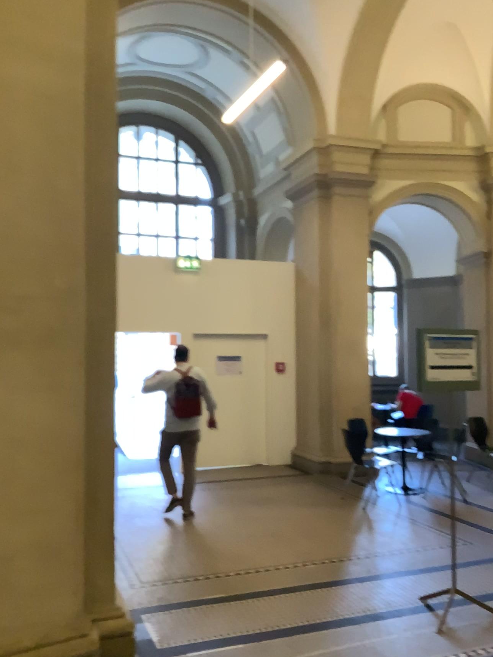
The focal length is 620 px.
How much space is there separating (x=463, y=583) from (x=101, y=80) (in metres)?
4.00

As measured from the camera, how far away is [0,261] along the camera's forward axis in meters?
3.01

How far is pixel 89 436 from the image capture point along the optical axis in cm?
334

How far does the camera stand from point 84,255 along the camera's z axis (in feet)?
11.0

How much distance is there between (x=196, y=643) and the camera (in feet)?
11.4

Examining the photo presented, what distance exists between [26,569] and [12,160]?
6.62 feet

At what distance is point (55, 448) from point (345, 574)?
2.45 metres

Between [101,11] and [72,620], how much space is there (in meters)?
3.31

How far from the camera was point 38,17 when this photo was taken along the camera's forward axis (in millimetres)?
3163

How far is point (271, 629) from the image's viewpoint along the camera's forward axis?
3642 millimetres

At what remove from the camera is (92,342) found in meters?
3.42

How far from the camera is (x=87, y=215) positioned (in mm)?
3363

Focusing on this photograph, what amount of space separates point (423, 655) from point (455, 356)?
5.94ft

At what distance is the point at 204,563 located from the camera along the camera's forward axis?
473 cm

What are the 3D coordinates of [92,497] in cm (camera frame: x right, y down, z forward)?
(-83, 91, 333)

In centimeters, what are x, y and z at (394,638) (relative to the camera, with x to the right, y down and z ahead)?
(84, 176, 352)

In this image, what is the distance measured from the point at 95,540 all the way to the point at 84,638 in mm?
476

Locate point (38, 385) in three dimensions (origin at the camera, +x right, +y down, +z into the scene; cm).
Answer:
(-105, 29, 311)
